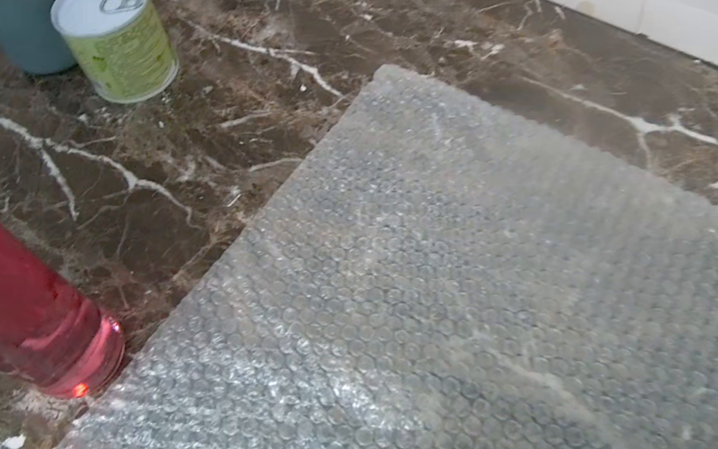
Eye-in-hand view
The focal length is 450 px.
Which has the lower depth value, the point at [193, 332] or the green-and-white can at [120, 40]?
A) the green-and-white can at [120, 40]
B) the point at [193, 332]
B)
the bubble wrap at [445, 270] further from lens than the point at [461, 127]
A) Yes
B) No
B)
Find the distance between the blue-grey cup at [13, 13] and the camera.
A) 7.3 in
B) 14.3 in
B)
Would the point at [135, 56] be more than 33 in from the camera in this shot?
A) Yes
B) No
B)
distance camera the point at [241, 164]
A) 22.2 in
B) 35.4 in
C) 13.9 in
C)
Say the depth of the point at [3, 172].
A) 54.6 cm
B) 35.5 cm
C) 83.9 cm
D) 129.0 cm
B)
